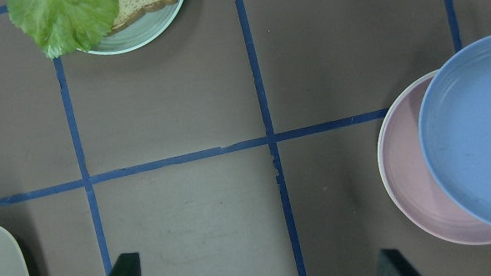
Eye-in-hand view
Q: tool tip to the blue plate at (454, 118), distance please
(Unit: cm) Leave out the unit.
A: 40.0
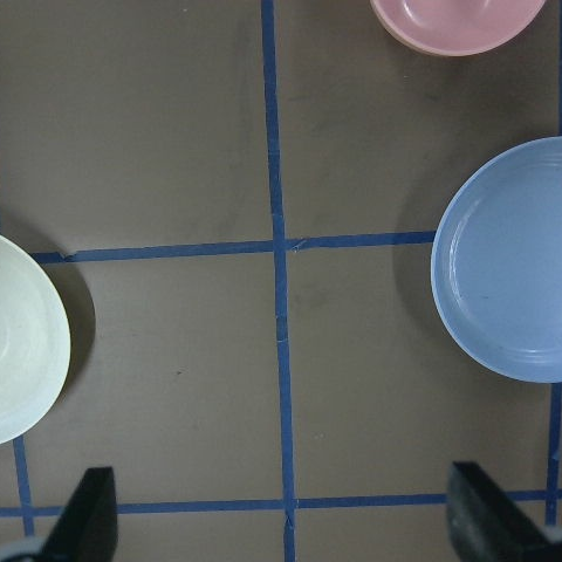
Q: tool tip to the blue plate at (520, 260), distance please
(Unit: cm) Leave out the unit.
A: 38.3
